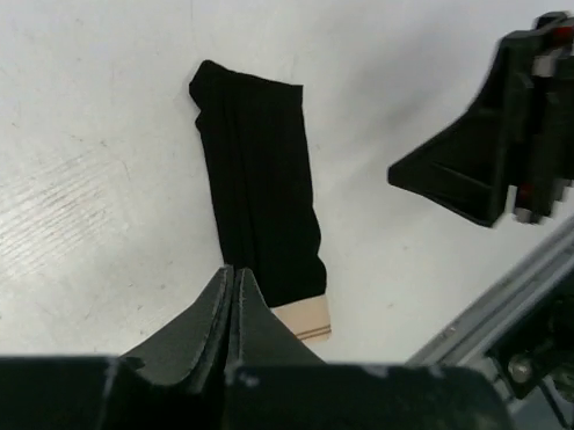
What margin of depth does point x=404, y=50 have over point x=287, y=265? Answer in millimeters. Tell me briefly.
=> 65 millimeters behind.
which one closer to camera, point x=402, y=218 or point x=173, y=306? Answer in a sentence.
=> Point x=173, y=306 is closer to the camera.
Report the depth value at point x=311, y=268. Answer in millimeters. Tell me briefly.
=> Close to 396 millimeters.
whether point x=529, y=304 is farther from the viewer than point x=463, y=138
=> Yes
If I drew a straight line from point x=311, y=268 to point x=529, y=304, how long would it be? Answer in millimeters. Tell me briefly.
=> About 270 millimeters.
